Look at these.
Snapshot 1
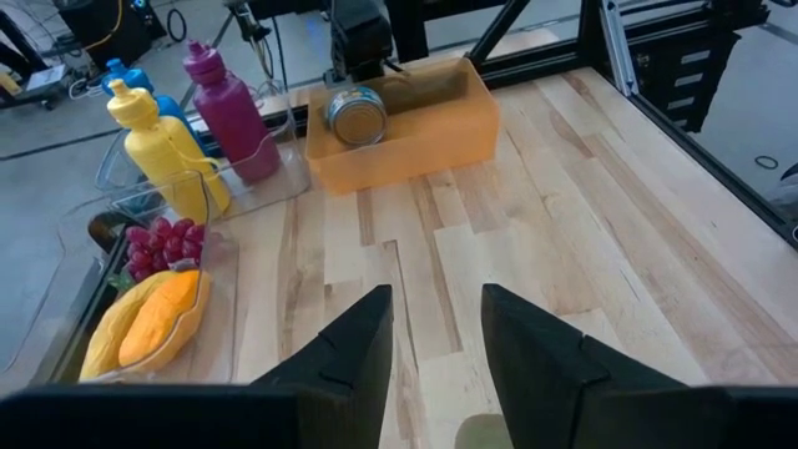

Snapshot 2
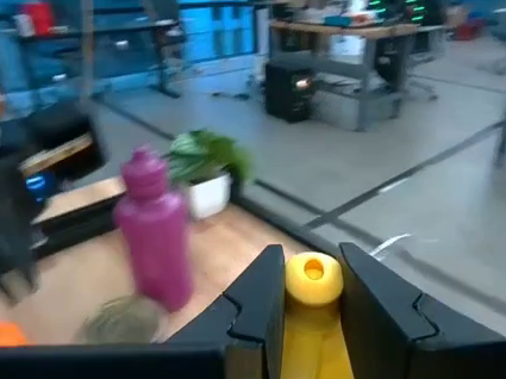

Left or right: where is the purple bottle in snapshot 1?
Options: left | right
left
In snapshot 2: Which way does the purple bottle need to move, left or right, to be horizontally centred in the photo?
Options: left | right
right
